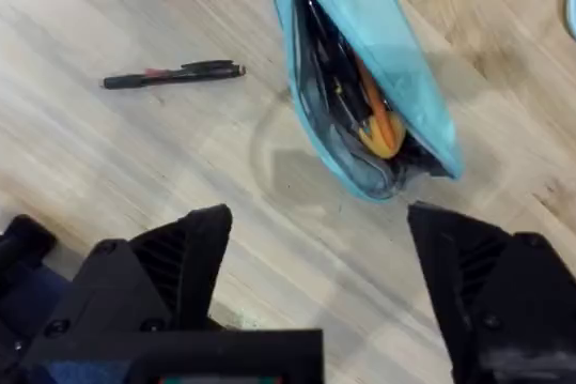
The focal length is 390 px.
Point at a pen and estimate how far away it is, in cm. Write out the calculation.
Pixel: (173, 74)
Opposite edges: (102, 81), (244, 66)
Apparent size = sqrt((244 - 102)^2 + (81 - 66)^2) = 143 px
Physical size: about 13.3 cm
Depth = focal length * physical size / apparent size = 390 * 13.3 / 143 = 36.3 cm
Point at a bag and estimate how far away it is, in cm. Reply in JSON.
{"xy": [399, 64], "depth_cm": 28.2}
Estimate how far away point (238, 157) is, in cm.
38.7
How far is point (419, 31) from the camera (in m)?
0.343
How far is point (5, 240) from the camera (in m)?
0.399
